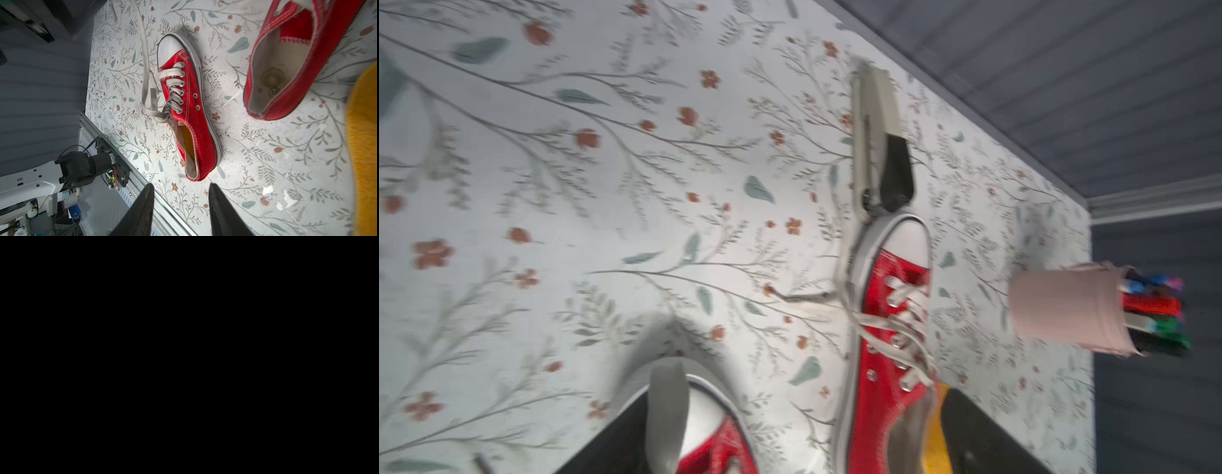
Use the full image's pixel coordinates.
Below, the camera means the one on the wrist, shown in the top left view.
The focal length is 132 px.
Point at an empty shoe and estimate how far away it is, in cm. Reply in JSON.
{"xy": [285, 61], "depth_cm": 17.3}
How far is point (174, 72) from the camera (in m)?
0.22
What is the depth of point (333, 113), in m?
0.16
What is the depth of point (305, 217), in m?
0.18
